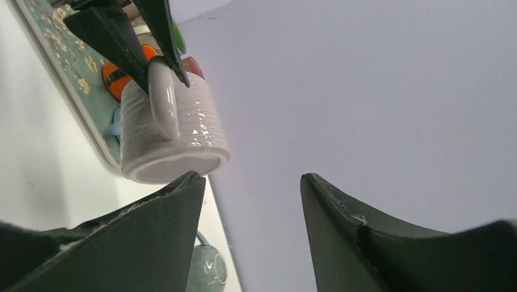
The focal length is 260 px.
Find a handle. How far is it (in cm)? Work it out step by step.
Position in the image: (160, 77)
Endpoints: (158, 56), (166, 139)
Span in the image = sqrt((166 - 158)^2 + (139 - 56)^2) = 83 px
True span ≈ 6.2 cm
Distance = focal length * true span / span in the image = 260 * 6.2 / 83 = 19.4 cm
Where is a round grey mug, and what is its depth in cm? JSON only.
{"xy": [173, 137], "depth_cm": 19.0}
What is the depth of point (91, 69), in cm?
43.5
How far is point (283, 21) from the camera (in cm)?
78.5
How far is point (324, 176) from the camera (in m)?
0.713
